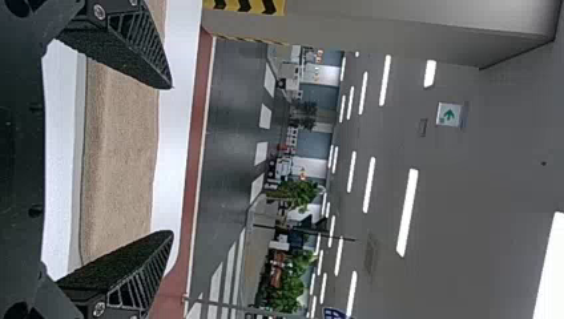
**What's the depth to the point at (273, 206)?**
The depth of the point at (273, 206) is 1002 centimetres.

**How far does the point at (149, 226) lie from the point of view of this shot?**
The distance between the lens and the point at (149, 226) is 54 centimetres.

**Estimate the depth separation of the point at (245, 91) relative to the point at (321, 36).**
Relative to the point at (321, 36), the point at (245, 91) is further back by 246 centimetres.

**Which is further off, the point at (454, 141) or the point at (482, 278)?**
In terms of distance to the camera, between the point at (454, 141) and the point at (482, 278) the larger belongs to the point at (454, 141).

